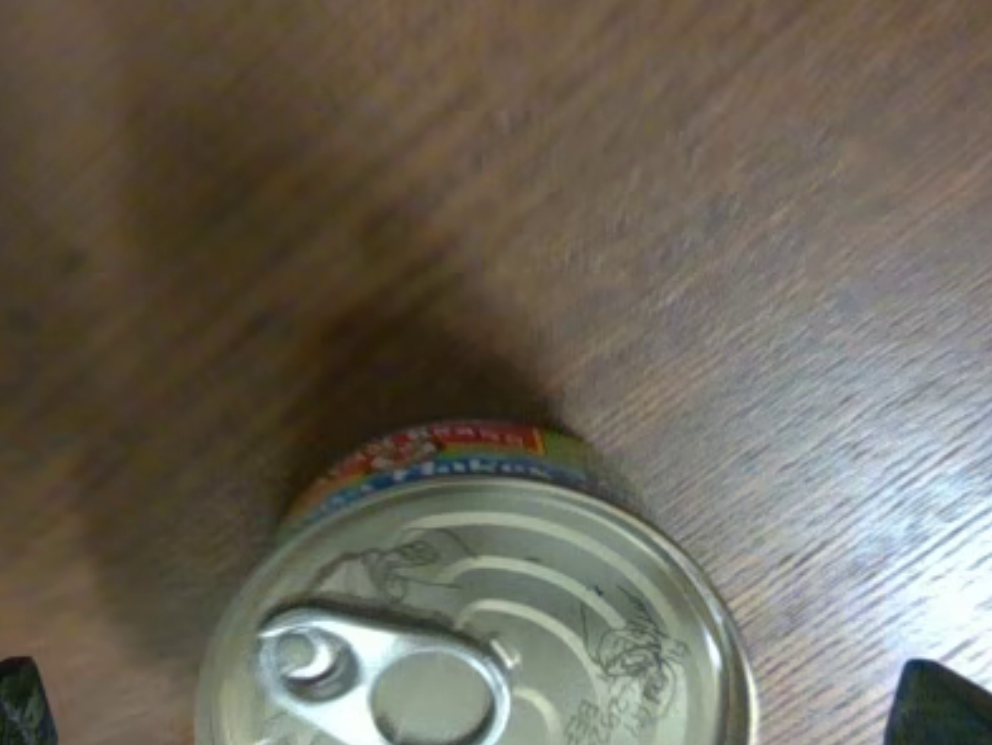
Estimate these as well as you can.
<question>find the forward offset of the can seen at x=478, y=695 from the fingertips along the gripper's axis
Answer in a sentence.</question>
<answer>Along where the gripper points, the separation between its tips and the can seen at x=478, y=695 is 1.1 centimeters.</answer>
